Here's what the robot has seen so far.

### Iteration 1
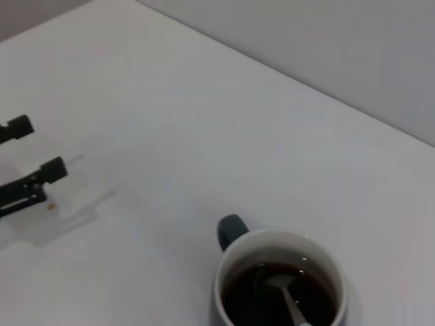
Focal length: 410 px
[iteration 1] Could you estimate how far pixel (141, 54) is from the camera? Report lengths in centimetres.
56.0 cm

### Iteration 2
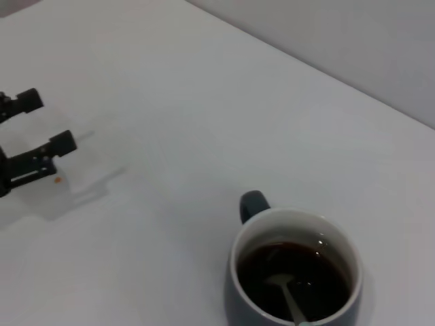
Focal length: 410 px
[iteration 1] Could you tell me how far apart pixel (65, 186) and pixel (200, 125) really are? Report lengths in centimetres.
15.6 cm

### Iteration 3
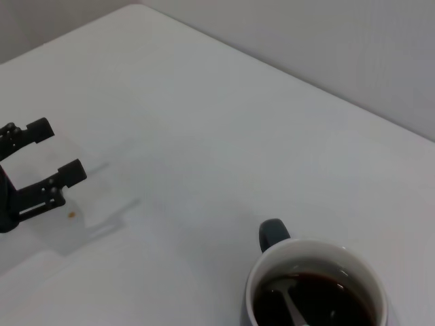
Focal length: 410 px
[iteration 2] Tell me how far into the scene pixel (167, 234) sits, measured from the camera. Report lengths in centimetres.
36.6 cm
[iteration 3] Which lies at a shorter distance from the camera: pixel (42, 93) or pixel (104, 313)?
Pixel (104, 313)
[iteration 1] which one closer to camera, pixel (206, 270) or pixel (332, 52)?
Pixel (206, 270)
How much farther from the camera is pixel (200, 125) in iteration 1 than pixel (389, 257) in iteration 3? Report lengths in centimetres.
12.0 cm
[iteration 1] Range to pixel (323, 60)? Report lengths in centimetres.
44.0 cm
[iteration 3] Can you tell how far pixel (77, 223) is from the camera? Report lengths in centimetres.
38.9 cm
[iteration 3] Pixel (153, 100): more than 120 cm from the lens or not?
No
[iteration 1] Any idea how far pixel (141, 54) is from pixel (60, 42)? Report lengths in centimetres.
12.9 cm
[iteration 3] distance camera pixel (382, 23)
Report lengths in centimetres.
36.8 cm
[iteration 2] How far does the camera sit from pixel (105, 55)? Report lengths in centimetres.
53.3 cm
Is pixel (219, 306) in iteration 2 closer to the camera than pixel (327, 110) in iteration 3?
Yes
